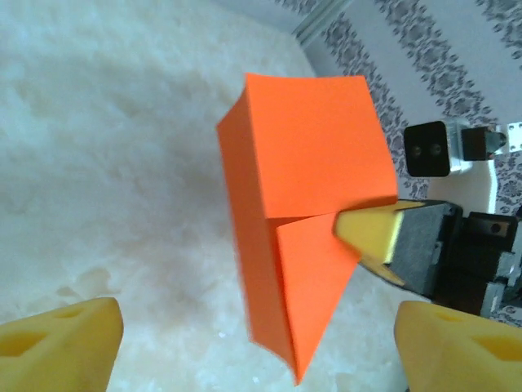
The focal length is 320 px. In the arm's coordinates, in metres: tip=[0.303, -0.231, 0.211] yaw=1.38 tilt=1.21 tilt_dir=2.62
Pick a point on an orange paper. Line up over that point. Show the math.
Orange paper: at (305, 153)
Spot straight below the gripper: (67, 378)
Error right in the image: about 0.059 m
Error up in the image: about 0.118 m
Image right, in the arm's axes = (cos(yaw), sin(yaw)) = (cos(1.38), sin(1.38)) = (0.190, 0.982)
Image up, in the arm's axes = (-sin(yaw), cos(yaw)) = (-0.982, 0.190)
Move = error right * image right + error up * image up = 0.059 * (0.190, 0.982) + 0.118 * (-0.982, 0.190) = (-0.105, 0.080) m
Goal = tip + move = (0.303, -0.231) + (-0.105, 0.080) = (0.198, -0.151) m
Distance to move = sqrt((-0.105)^2 + 0.080^2) = 0.132 m
Lined up to begin with (within 0.02 m)? 0.132 >= 0.02, so no
